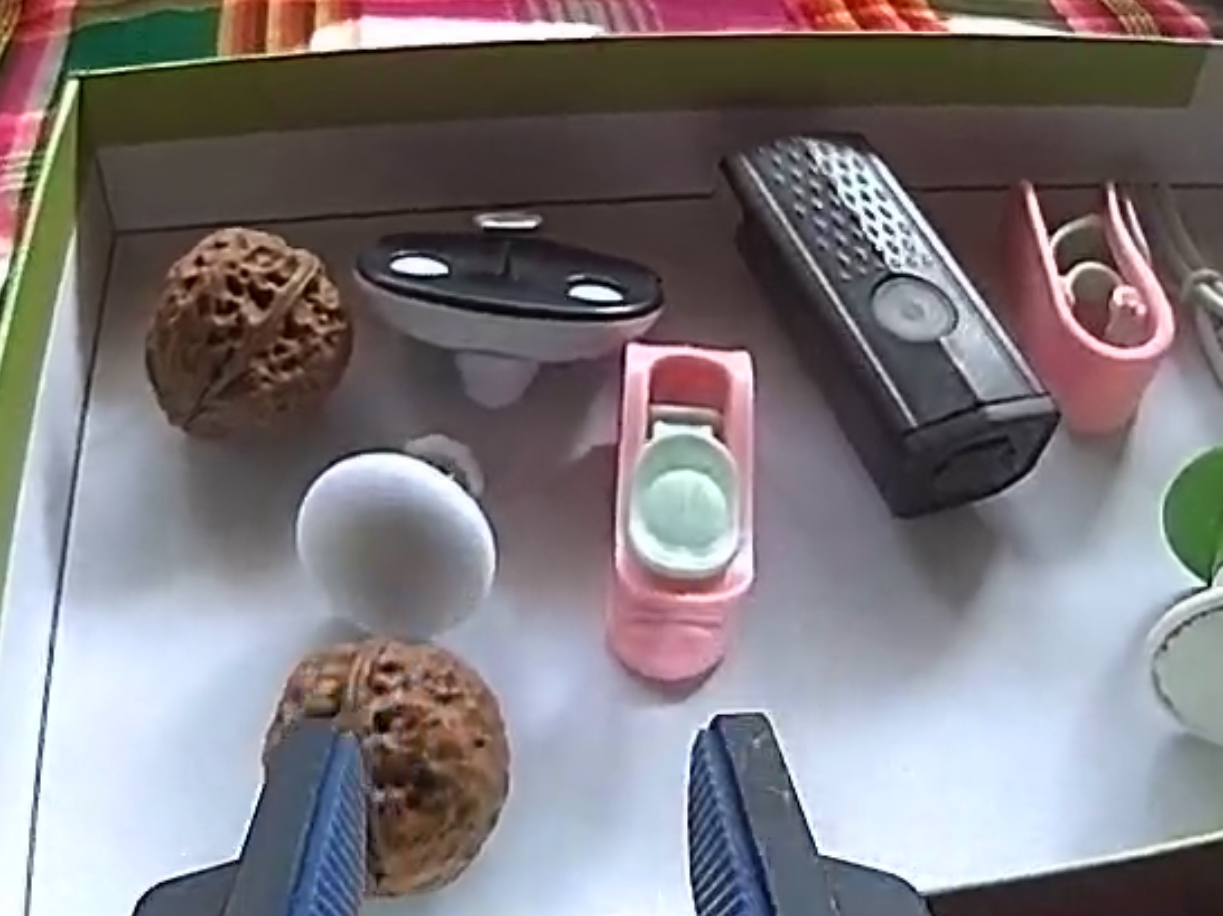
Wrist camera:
Imagine someone sliding the black remote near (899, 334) over to the pink clip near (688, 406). Right or left, in the image? Answer: left
Is the pink clip skinnier than 4 centimetres? Answer: yes
